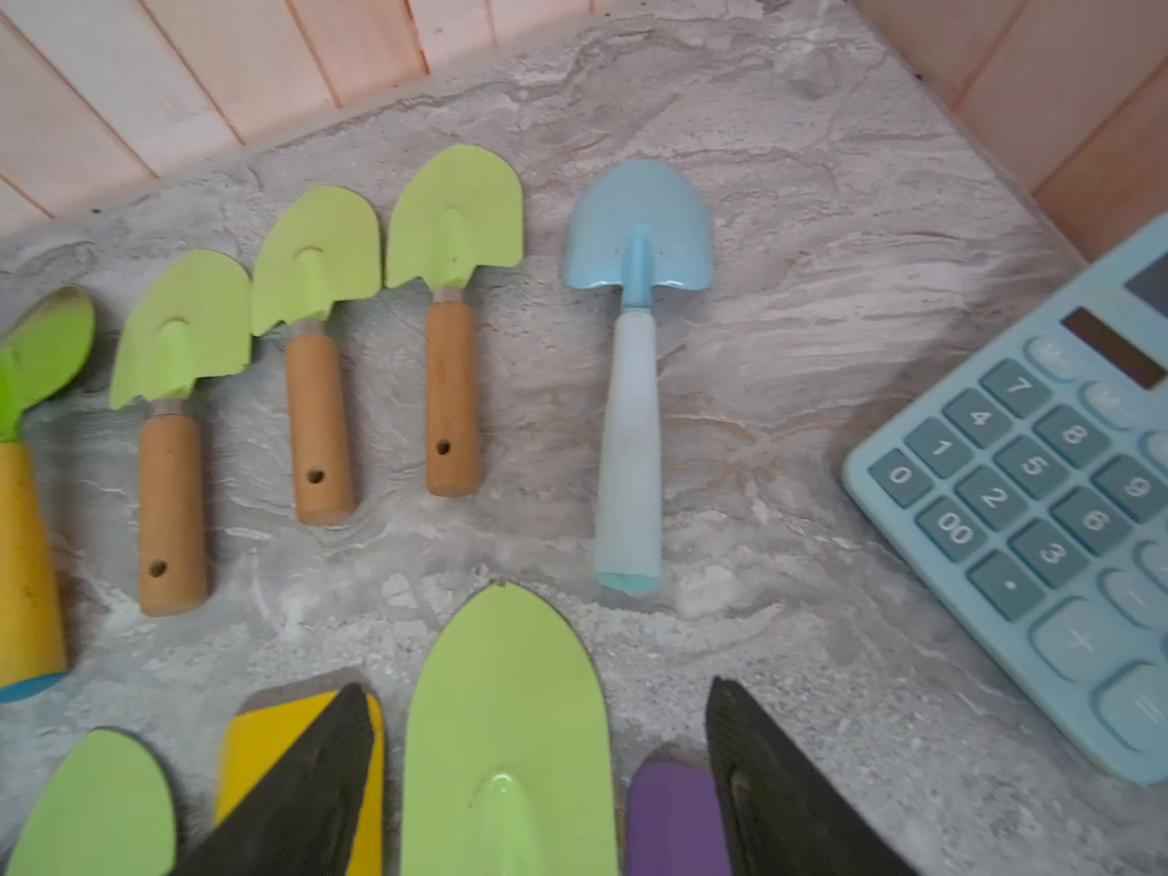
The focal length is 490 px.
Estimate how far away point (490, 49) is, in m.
0.308
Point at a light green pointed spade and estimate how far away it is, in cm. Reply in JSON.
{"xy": [507, 774], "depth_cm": 16.9}
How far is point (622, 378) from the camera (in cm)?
19.8
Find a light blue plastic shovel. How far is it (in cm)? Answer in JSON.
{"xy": [639, 232], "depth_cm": 22.2}
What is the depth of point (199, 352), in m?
0.240
